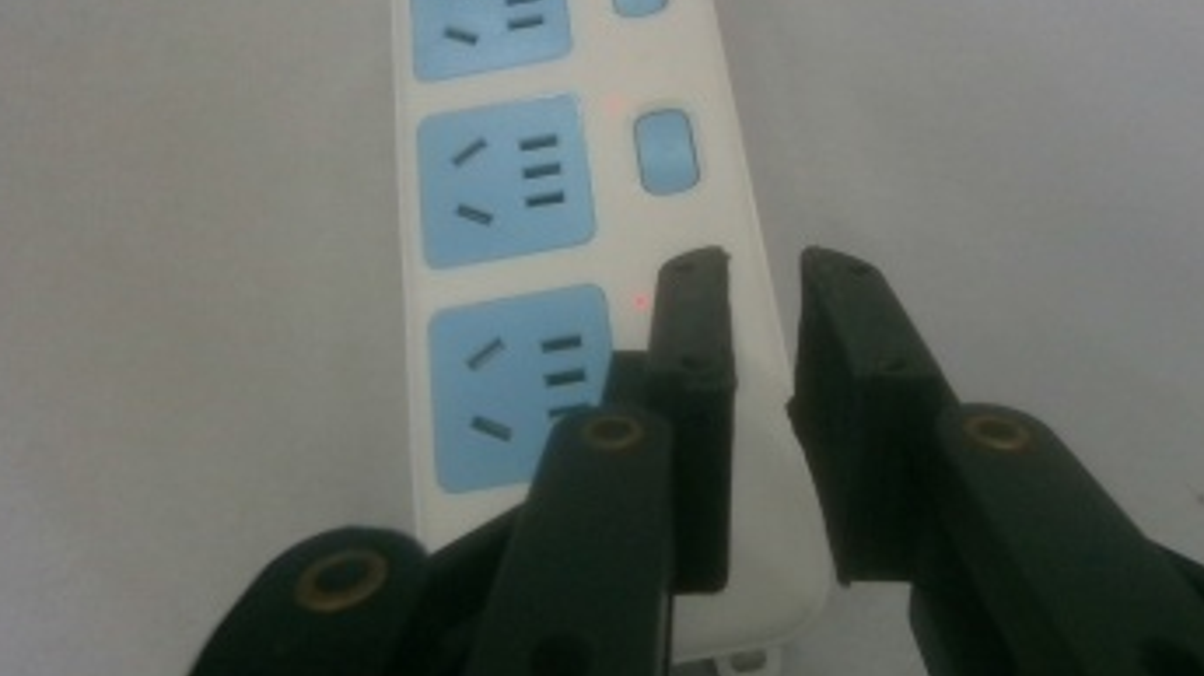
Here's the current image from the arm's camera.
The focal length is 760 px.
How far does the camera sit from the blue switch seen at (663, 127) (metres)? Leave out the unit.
0.15

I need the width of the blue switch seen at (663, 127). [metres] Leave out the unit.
0.01

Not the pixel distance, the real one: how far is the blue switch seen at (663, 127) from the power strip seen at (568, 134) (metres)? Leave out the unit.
0.02

